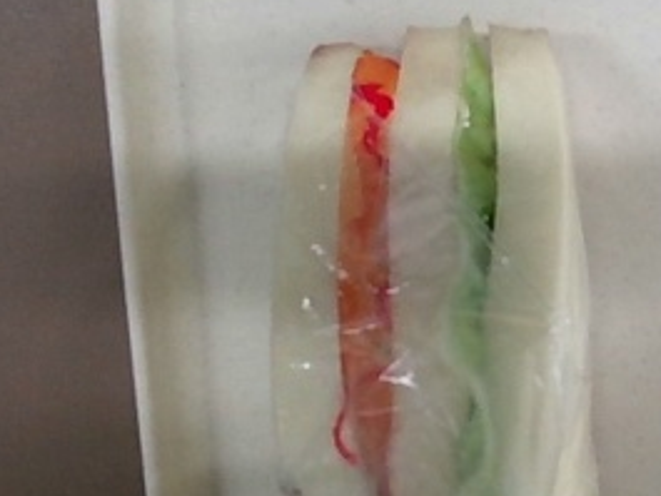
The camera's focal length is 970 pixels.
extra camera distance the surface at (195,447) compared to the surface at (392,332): 0.088 m
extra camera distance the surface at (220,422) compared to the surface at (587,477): 0.040 m
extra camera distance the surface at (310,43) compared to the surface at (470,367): 0.065 m
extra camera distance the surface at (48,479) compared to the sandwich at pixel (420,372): 0.113 m
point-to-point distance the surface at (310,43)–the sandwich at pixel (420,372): 0.088 m
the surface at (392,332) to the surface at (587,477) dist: 0.070 m
